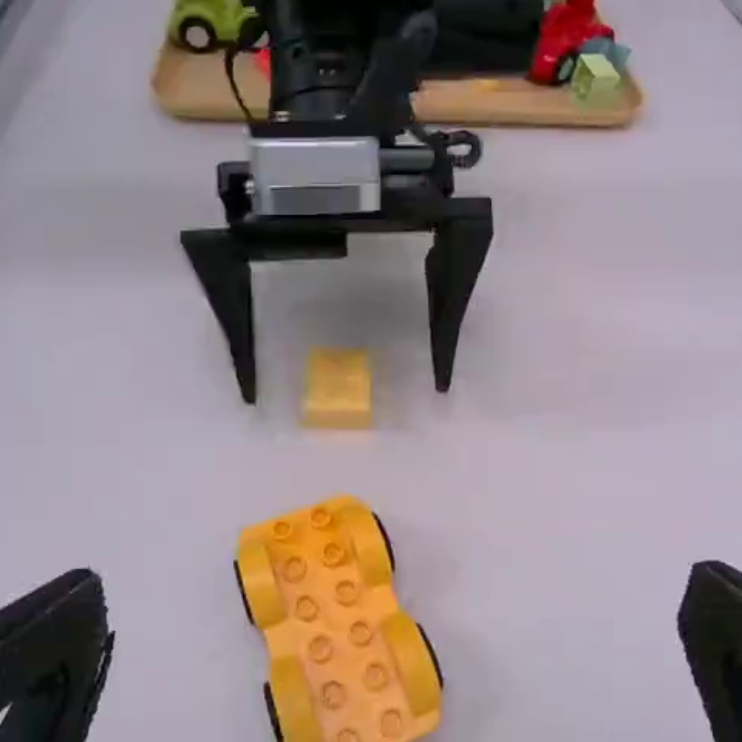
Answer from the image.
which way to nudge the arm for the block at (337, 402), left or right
Left
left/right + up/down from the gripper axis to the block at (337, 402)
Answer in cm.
2.8 cm to the left, 6.3 cm down
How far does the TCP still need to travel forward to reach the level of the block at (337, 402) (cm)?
18.4 cm
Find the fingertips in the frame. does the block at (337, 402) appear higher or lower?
Higher
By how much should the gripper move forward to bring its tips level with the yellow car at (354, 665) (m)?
0.079 m
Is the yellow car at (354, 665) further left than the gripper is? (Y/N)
Y
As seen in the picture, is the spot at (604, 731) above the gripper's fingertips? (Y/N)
N
